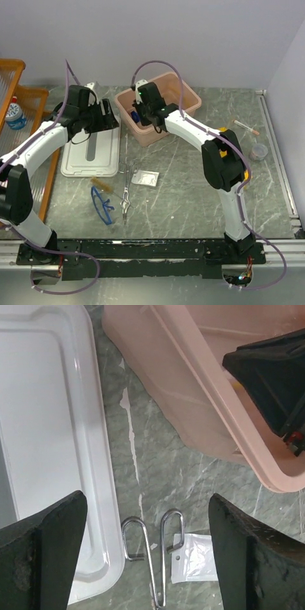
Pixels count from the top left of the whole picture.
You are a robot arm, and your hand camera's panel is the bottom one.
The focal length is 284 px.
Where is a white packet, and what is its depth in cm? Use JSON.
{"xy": [196, 557], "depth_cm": 34.1}
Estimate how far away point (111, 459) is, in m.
0.283
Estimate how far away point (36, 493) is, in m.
0.249
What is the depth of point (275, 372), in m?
0.188
